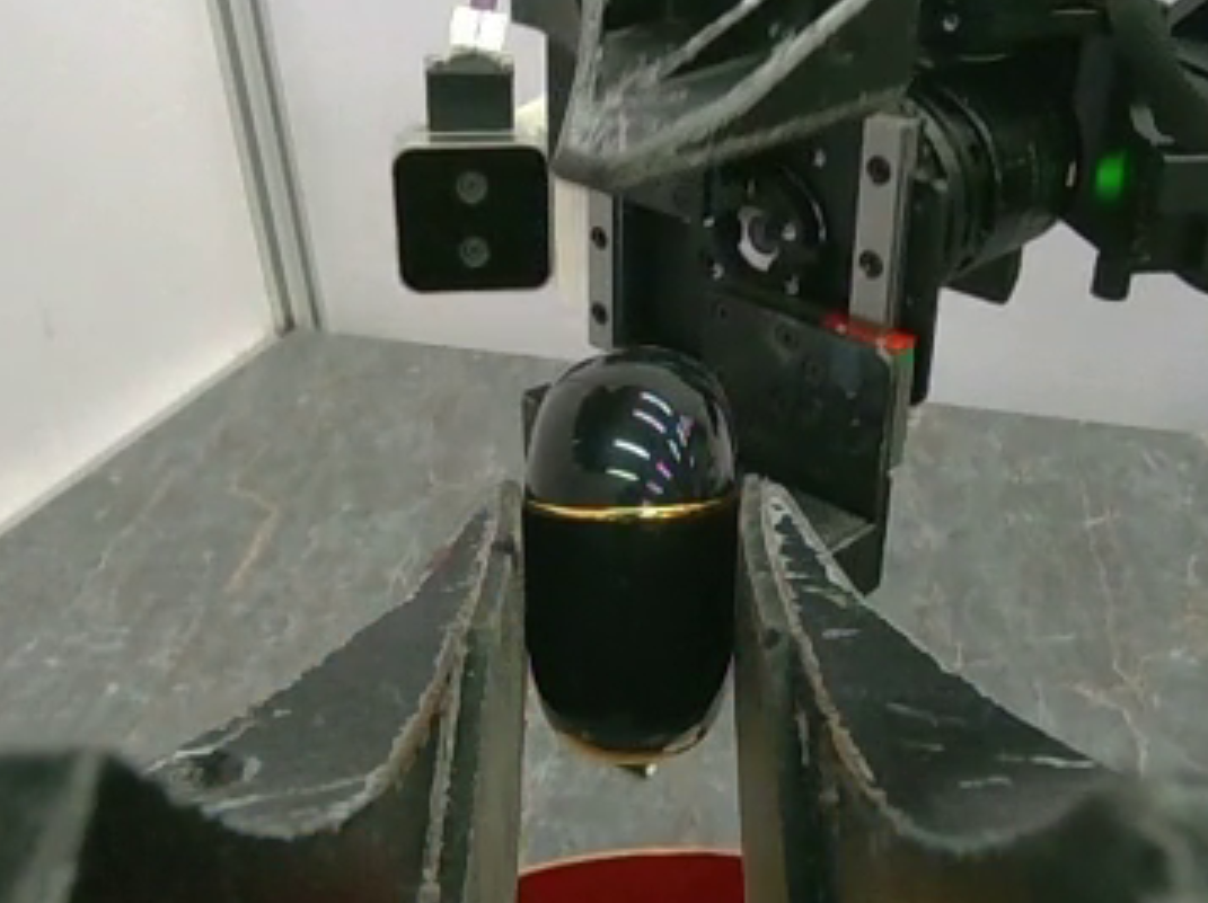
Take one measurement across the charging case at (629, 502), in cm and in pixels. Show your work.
True span ≈ 4.5 cm
Edge pixels: (629, 350), (629, 766)
Span in pixels = 766 - 350 = 416 px
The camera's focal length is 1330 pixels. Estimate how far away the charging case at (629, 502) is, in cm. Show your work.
Distance from the camera = focal length · true span / span in pixels = 1330 · 4.5 / 416 = 14.4 cm
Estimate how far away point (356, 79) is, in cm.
92.4
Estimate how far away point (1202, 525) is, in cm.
68.1
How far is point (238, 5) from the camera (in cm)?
91.8
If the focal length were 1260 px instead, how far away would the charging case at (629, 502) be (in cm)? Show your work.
Distance from the camera = focal length · true span / span in pixels = 1260 · 4.5 / 416 = 13.6 cm
